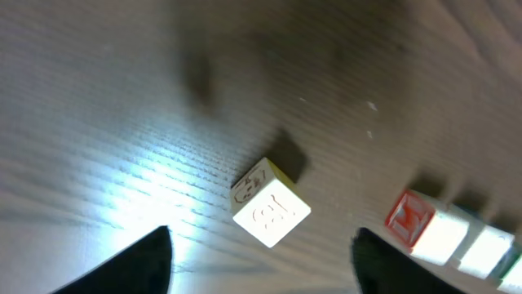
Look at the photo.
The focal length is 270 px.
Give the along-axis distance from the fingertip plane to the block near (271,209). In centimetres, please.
3.4 centimetres more.
